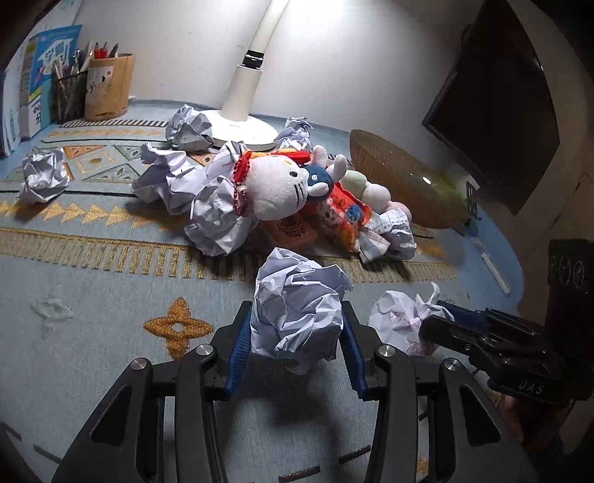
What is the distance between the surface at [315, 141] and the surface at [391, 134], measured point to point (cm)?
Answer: ~22.4cm.
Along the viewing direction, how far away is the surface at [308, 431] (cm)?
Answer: ~10.6cm.
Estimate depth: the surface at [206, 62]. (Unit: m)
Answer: ~0.301m.
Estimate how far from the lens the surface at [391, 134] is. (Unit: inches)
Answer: ~19.7in.
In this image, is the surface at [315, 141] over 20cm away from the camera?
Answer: Yes.
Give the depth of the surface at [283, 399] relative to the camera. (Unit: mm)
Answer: ~117mm.
